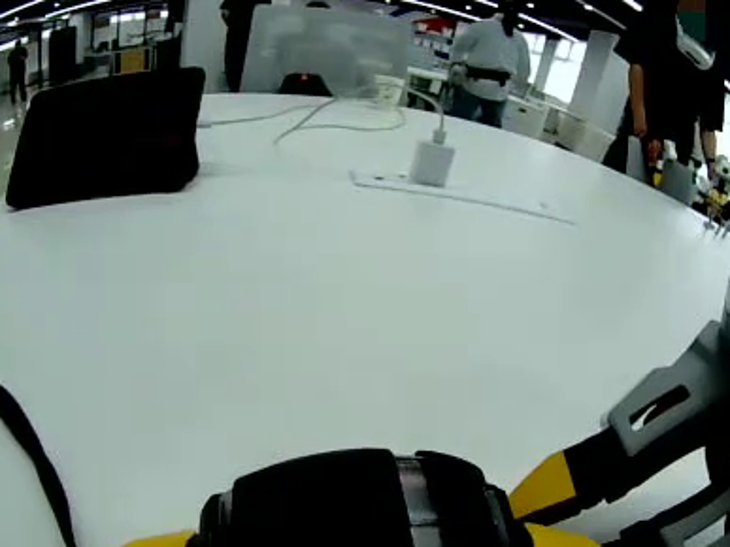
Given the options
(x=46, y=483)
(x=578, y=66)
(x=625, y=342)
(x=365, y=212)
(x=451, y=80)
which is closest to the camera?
(x=46, y=483)

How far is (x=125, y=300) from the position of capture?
0.772 ft

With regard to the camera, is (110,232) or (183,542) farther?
(110,232)

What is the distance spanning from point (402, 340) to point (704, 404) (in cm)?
17.5

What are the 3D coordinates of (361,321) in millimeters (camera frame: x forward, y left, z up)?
(252, 2, -30)

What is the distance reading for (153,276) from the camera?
26.1 cm

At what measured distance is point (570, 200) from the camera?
60.9 centimetres

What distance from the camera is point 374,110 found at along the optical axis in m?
0.899

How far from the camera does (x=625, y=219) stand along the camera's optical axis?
0.634 meters

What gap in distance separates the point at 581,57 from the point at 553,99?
3.075ft

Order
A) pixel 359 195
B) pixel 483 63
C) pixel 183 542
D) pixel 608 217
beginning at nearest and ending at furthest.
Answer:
pixel 183 542, pixel 359 195, pixel 608 217, pixel 483 63

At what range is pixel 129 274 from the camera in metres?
0.260

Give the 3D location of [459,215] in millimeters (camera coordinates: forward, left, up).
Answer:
(427, -102, 65)

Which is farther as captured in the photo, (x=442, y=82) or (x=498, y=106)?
(x=442, y=82)

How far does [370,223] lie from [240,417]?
23.5cm

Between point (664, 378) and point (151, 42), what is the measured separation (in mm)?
5800

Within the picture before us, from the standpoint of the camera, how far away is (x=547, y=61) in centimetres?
546.8

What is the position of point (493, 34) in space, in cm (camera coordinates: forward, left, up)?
(240.3, -88.6, 176.6)

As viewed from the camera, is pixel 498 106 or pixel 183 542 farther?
pixel 498 106

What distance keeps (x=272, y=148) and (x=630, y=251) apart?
53.0 centimetres

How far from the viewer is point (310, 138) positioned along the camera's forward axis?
596 mm

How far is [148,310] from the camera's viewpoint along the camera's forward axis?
0.231 m

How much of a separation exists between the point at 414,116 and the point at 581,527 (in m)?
0.934
